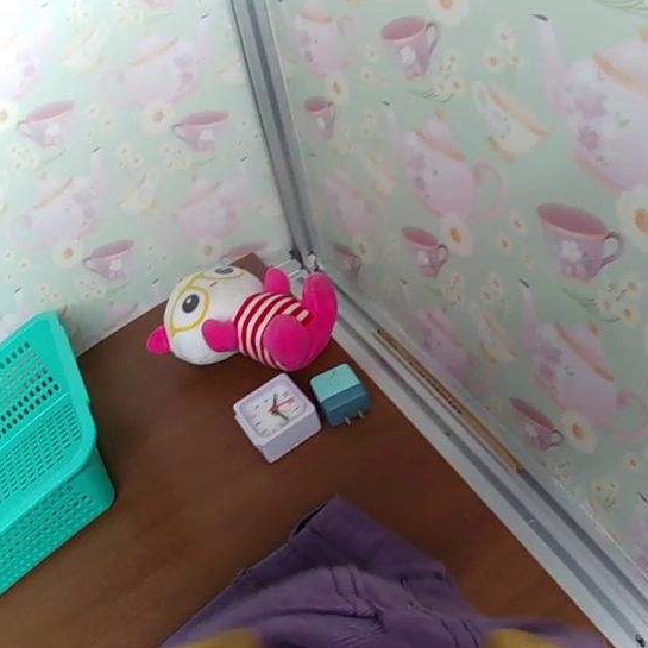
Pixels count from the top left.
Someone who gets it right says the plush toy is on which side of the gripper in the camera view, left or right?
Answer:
Left
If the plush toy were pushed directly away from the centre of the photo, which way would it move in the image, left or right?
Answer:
Left
